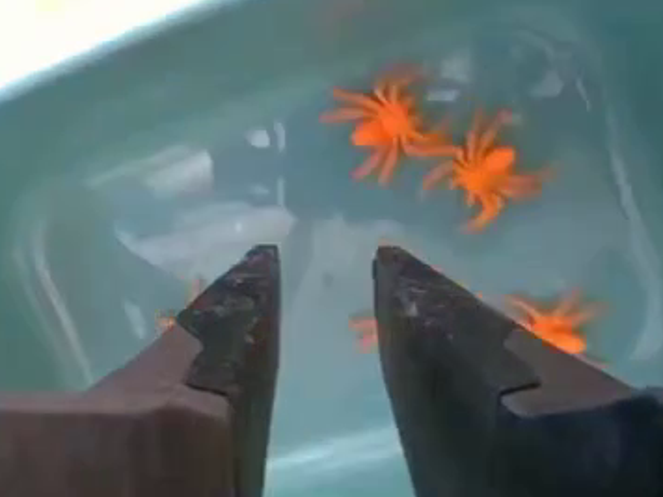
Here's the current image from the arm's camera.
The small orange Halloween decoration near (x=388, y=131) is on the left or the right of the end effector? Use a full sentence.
Aligning the TCP with the small orange Halloween decoration near (x=388, y=131) requires a shift to the right.
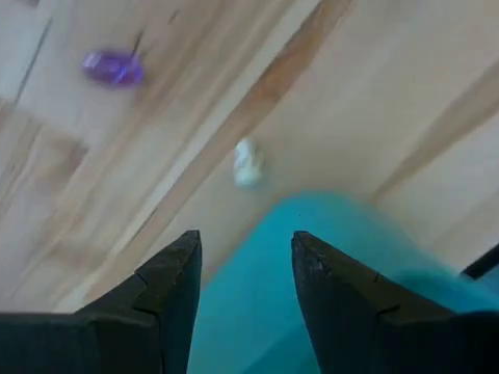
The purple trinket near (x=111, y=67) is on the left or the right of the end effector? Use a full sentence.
Aligning the TCP with the purple trinket near (x=111, y=67) requires a shift to the left.
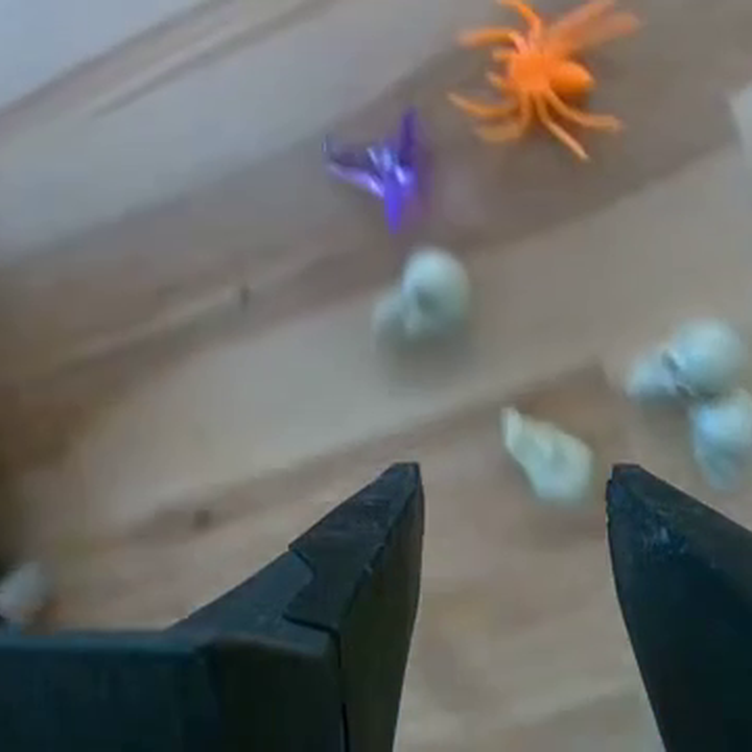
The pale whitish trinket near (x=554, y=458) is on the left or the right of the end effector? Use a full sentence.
Aligning the TCP with the pale whitish trinket near (x=554, y=458) requires a shift to the right.
